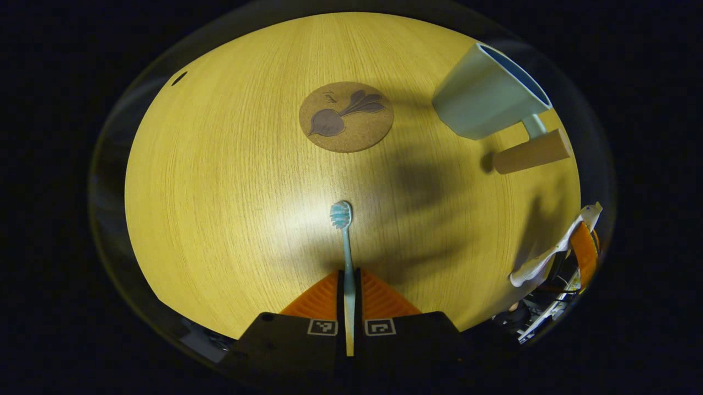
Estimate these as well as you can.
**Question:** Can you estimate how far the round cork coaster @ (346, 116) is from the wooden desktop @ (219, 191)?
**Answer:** About 15.1 centimetres, straight-line.

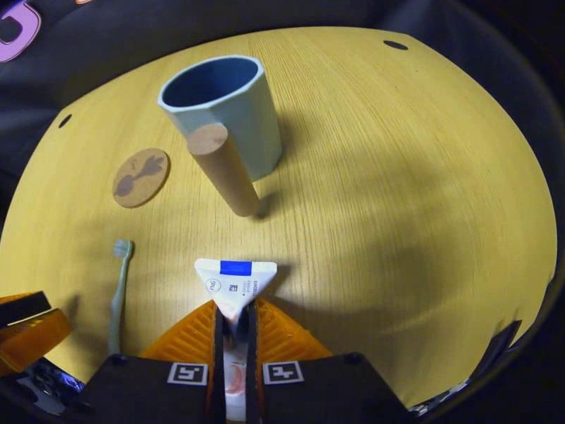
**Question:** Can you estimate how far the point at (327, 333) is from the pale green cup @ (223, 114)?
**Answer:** About 17.9 centimetres, straight-line.

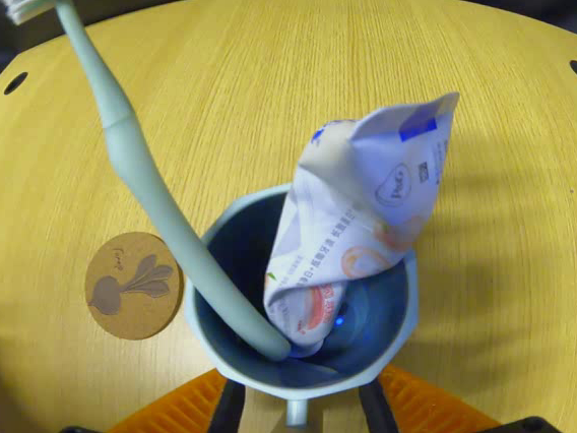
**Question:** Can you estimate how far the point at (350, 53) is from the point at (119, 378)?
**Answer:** About 34.9 centimetres, straight-line.

